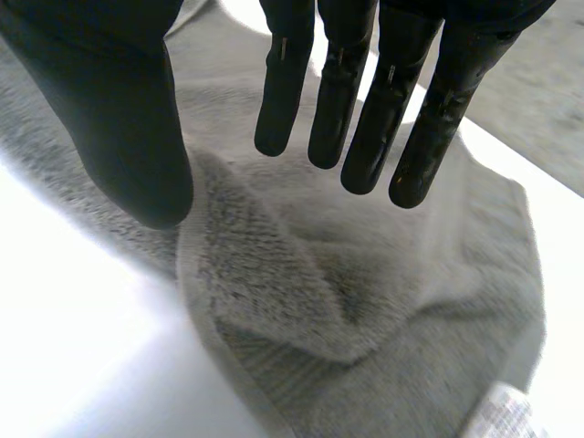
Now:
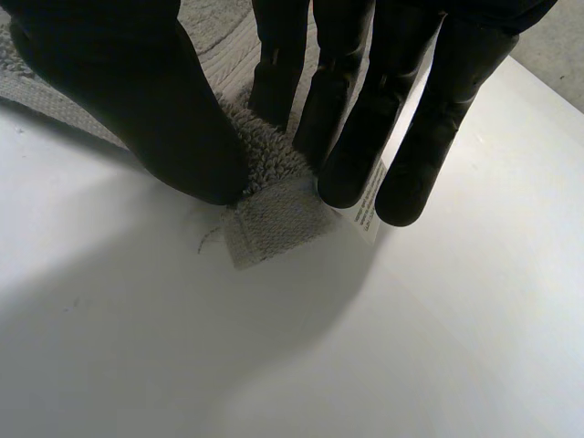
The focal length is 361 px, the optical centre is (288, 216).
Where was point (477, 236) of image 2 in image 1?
out of view
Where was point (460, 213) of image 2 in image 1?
out of view
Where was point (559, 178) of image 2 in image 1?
out of view
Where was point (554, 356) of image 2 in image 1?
out of view
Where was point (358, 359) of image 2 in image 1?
out of view
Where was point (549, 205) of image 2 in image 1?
out of view
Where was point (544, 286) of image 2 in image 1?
out of view
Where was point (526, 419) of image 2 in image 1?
out of view
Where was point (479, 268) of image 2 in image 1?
out of view
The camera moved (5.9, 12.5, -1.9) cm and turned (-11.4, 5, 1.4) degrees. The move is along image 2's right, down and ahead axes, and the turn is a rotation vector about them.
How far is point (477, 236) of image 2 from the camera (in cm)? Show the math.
Same point in image 1: out of view, so can't triangulate
Depth by eye ≈ 19.5 cm
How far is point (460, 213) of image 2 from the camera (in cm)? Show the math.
Same point in image 1: out of view, so can't triangulate
Depth by eye ≈ 20.0 cm
